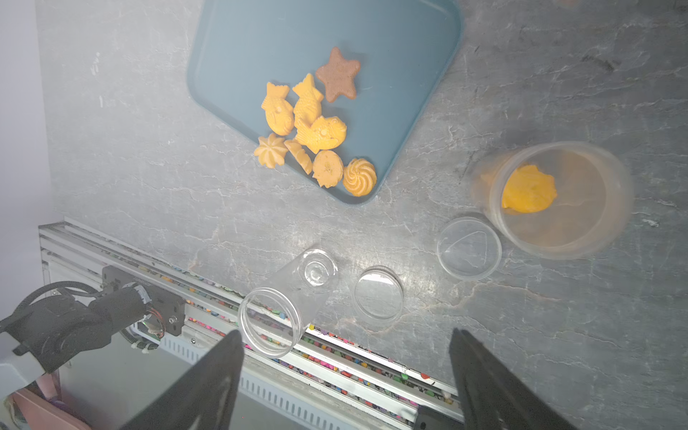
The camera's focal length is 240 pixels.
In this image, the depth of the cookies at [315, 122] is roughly 275 mm.
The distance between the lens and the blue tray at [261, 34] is 303 mm.
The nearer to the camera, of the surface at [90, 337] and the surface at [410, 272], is the surface at [410, 272].
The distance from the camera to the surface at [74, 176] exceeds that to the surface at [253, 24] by 159 mm.
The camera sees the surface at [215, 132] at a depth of 349 mm.
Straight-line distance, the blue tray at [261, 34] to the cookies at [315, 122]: 138 mm.
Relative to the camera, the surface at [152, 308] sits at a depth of 433 mm.
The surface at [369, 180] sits 280 mm from the camera.
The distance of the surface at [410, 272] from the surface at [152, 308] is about 459 mm.
